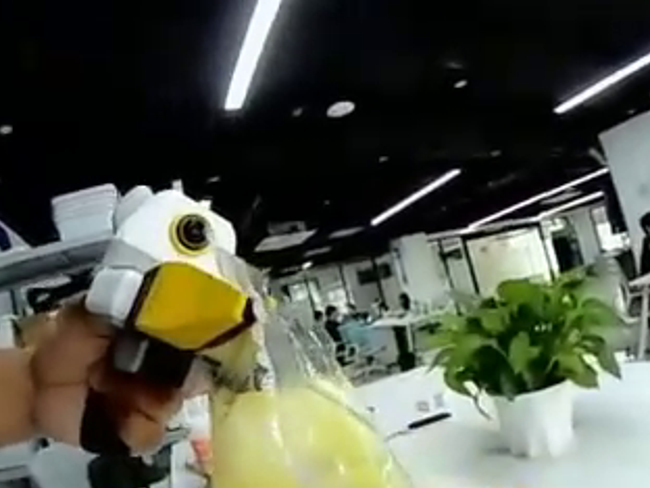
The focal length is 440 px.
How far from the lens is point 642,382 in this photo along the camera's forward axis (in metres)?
0.78

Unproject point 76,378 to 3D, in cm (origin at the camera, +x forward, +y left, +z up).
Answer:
(21.9, 14.7, -7.4)

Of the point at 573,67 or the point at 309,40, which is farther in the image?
the point at 573,67

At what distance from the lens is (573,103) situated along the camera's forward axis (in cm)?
378.9

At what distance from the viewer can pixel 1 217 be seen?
296.1 centimetres

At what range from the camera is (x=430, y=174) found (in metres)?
5.49

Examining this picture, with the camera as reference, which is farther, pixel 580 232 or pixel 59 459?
pixel 580 232

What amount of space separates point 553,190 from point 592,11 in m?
3.25

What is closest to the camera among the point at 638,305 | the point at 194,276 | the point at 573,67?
the point at 194,276

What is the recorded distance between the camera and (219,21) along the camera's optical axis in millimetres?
2316

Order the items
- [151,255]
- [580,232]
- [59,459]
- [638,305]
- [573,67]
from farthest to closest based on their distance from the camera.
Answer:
[580,232]
[573,67]
[638,305]
[59,459]
[151,255]

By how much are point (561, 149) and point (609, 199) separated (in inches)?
36.93

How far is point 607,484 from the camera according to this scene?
1.500 ft

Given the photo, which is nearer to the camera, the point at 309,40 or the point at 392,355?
the point at 309,40

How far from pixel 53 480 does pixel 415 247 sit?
5606mm

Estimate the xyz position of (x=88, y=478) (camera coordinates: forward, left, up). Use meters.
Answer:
(1.199, 0.829, -0.783)

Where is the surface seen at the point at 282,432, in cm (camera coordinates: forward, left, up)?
(8.6, 0.9, -4.0)

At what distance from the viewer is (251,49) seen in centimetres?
238.8

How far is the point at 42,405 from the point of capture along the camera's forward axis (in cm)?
22.0

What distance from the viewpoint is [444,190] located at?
5908mm

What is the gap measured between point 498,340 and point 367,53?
283.4 cm

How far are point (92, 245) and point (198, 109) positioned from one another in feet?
4.93

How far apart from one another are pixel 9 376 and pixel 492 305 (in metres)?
0.68
